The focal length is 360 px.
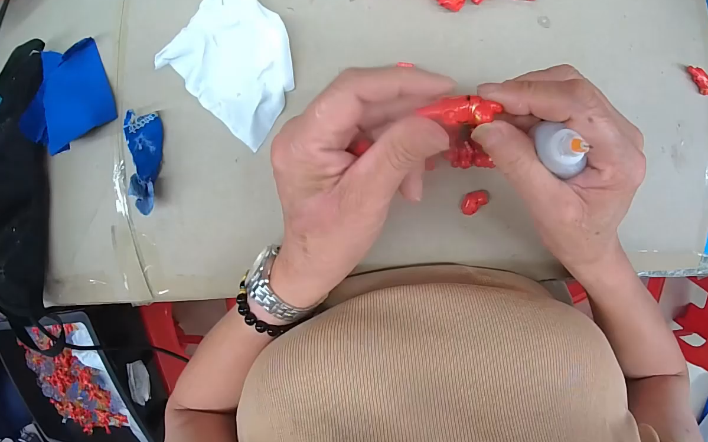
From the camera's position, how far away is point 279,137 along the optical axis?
162mm

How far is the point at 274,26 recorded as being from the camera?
21.8cm

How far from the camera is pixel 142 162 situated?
0.779 ft

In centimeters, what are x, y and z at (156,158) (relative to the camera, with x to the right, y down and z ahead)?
(-15.3, -5.3, 24.8)

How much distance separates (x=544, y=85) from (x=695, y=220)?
0.281 meters

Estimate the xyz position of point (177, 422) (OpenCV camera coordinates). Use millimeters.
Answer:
(-158, 158, 247)

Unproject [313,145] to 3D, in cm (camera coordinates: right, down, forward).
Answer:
(-1.8, -3.3, 15.6)

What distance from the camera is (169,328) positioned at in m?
0.649

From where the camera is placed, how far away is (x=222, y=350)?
245 millimetres

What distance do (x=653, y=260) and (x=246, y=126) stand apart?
0.374 m

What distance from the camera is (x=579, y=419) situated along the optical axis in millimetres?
145

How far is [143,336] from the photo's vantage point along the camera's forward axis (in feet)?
1.860

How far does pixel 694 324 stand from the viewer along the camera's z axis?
88.1cm

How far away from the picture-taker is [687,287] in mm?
882
